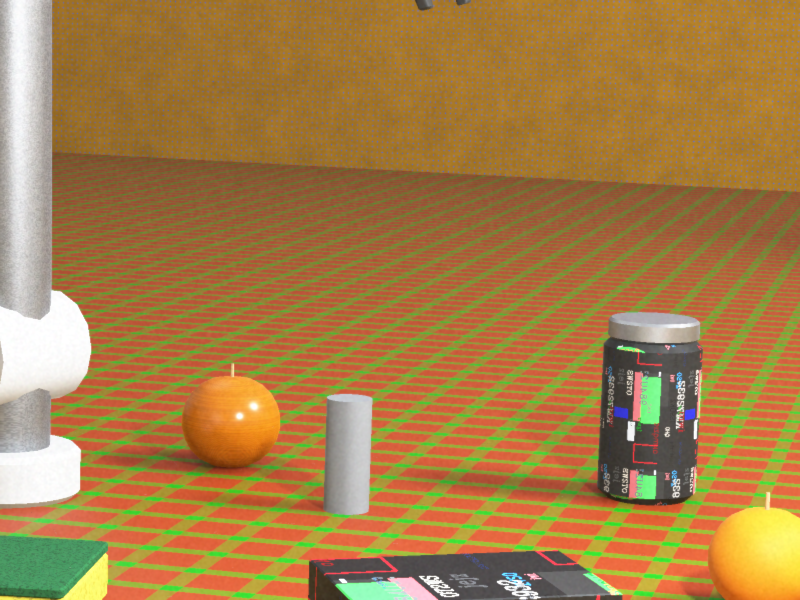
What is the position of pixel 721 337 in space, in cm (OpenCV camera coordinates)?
(34.6, 4.0, 253.8)

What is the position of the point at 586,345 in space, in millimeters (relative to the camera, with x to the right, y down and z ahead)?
(194, 47, 2447)

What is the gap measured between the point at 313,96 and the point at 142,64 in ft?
1.19

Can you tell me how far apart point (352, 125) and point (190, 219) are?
1.14 m

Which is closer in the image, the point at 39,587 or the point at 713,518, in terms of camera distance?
the point at 39,587

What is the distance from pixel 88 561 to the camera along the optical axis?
1.34 metres

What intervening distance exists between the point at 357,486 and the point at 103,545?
0.29 m

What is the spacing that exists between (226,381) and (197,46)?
3043 mm

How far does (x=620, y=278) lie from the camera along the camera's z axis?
303.1cm

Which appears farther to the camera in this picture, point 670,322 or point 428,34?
point 428,34

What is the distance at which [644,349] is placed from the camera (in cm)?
167.5

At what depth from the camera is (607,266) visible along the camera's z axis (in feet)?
10.36

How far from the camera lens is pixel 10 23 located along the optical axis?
158.9 cm

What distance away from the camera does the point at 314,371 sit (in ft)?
7.30

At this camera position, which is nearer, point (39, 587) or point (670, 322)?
point (39, 587)

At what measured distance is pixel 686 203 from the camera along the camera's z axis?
4155 mm

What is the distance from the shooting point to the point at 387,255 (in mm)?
3197
